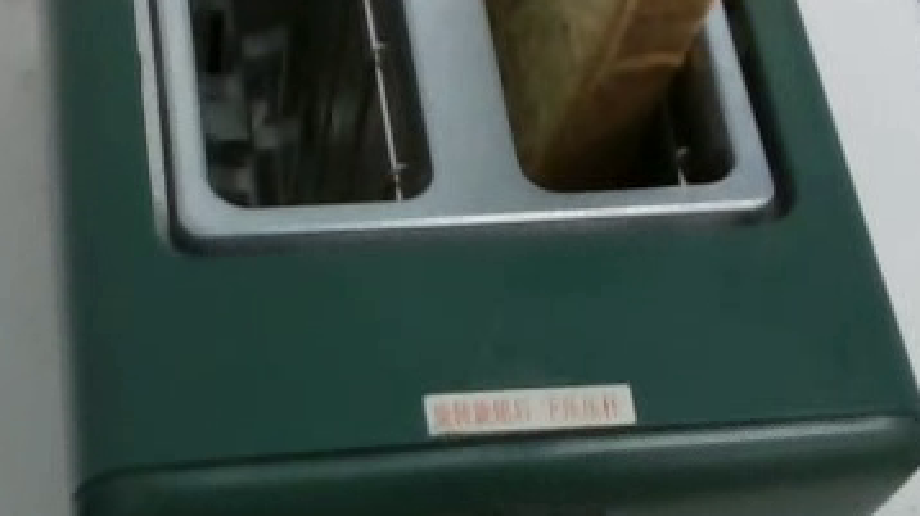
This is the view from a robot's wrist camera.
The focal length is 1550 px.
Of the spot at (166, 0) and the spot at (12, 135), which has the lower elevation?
Of the spot at (166, 0) and the spot at (12, 135), the spot at (12, 135) is lower.
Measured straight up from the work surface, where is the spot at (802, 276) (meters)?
Measured up from the work surface, the spot at (802, 276) is at 0.156 meters.
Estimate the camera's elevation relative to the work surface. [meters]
The lens's height over the work surface is 0.348 meters.
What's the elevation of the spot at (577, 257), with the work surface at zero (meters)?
Relative to the work surface, the height of the spot at (577, 257) is 0.157 meters.
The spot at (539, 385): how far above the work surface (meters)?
The spot at (539, 385) is 0.157 meters above the work surface.
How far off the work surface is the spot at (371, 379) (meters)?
The spot at (371, 379) is 0.157 meters above the work surface.
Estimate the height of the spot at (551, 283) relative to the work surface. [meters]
Measured up from the work surface, the spot at (551, 283) is at 0.157 meters.
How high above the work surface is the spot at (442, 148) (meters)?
Relative to the work surface, the height of the spot at (442, 148) is 0.157 meters.
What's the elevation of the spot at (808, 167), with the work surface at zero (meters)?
The spot at (808, 167) is 0.156 meters above the work surface.
